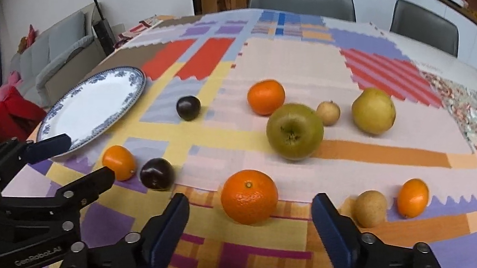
### Which side edge of the image is the mandarin at (249, 197) not nearer to than the yellow pear, left or right?
Right

### In a horizontally mirrored copy of this shot, the small orange at (413, 198) sits on which side of the green apple, right or left?
Left

### A vertical partition drawn in the image halfway between the green apple and the brown fruit at (371, 208) splits the picture in two. Which part holds the brown fruit at (371, 208): left or right?
Right

### Suppose the picture is spun 180°: on which side of the mandarin at (249, 197) does the yellow pear land, right or left?
Left

### For a loop over y counting down from height-1 in top-left-origin pixel coordinates, which is reached first, the brown fruit at (371, 208) or the green apple?
The brown fruit

